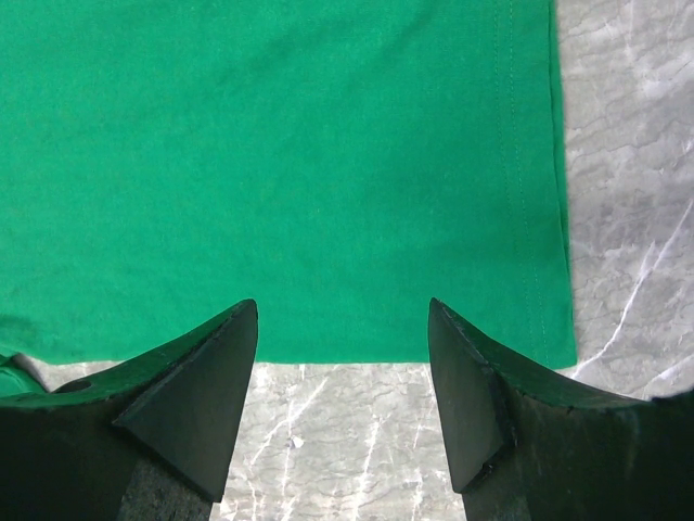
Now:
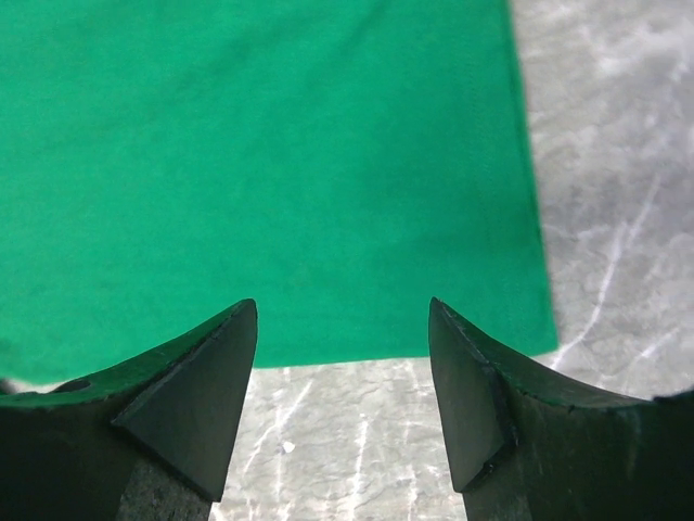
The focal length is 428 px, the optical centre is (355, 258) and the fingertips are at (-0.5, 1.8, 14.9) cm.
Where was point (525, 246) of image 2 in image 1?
[552, 260]
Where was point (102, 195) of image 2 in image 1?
[131, 182]
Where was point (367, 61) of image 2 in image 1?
[408, 67]
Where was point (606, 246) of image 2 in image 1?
[632, 267]
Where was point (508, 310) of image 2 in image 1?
[530, 322]
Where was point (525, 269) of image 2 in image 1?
[550, 283]
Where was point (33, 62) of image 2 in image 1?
[74, 47]
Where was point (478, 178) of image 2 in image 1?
[510, 190]
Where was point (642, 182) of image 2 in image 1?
[674, 206]
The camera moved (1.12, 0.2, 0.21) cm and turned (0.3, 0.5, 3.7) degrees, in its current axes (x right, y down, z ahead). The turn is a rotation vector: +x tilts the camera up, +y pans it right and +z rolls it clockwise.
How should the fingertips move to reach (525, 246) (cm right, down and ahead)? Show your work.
Same point in image 1: (552, 260)
Lens distortion: small
Corrected for the turn = (552, 260) rotated by (-0.3, -0.5, -3.7) degrees = (547, 250)
Disparity in x = 547 - 525 = 22 px
Pixels from centre = 547 - 355 = 192 px
Depth = (focal length * move right - pixels from centre * move ahead) / disparity = (428 * 1.12 - 192 * 0.21) / 22 = (479.36 - 40.32) / 22 = 439.04 / 22 = 20.0 cm
Right of the camera = (x - centre x) * depth / focal length = (525 - 355) * 20.0 / 428 = 7.9 cm
Down from the camera = (y - centre y) * depth / focal length = (246 - 258) * 20.0 / 428 = -0.6 cm
Offset = (right, down, depth) - fingertips = (7.9, -0.6, 20.0) - (-0.5, 1.8, 14.9) = (8.4, -2.4, 5.1) cm
Between the fingers? no
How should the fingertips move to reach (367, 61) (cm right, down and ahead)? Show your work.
Same point in image 1: (408, 67)
Lens distortion: small
Corrected for the turn = (408, 67) rotated by (-0.3, -0.5, -3.7) degrees = (392, 67)
Disparity in x = 392 - 367 = 25 px
Pixels from centre = 392 - 355 = 37 px
Depth = (focal length * move right - pixels from centre * move ahead) / disparity = (428 * 1.12 - 37 * 0.21) / 25 = (479.36 - 7.77) / 25 = 471.59 / 25 = 18.9 cm
Right of the camera = (x - centre x) * depth / focal length = (367 - 355) * 18.9 / 428 = 0.5 cm
Down from the camera = (y - centre y) * depth / focal length = (61 - 258) * 18.9 / 428 = -8.7 cm
Offset = (right, down, depth) - fingertips = (0.5, -8.7, 18.9) - (-0.5, 1.8, 14.9) = (1.0, -10.5, 4.0) cm
Between the fingers? no
